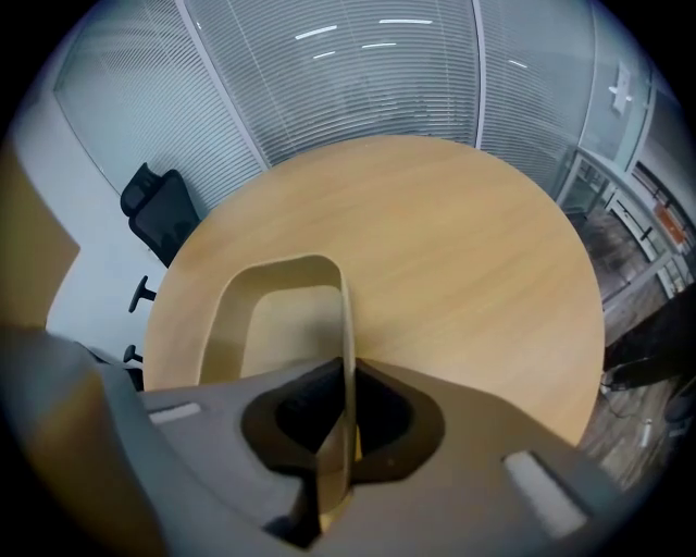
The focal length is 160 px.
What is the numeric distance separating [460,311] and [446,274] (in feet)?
0.126

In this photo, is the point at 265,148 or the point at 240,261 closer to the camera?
the point at 240,261

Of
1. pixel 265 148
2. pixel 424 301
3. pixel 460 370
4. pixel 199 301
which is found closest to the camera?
pixel 460 370

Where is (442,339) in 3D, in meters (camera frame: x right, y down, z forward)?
(0.071, 0.048, 0.111)

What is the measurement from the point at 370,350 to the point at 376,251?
0.342ft

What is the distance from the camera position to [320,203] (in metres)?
0.275

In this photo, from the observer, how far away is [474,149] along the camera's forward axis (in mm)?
314

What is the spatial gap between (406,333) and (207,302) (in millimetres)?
279

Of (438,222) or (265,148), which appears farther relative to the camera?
(265,148)

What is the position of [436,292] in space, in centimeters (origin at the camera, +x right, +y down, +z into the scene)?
(7.8, 1.4, 13.5)

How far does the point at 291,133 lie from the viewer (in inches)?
22.67

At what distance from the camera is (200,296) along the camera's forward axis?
221 millimetres

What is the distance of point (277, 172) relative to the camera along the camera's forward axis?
1.689ft

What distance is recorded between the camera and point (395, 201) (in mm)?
227

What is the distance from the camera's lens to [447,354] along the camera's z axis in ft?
0.340

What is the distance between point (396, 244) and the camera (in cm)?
17.9

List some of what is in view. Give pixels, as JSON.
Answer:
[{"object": "container", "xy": [271, 322]}]

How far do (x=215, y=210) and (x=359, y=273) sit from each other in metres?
0.670
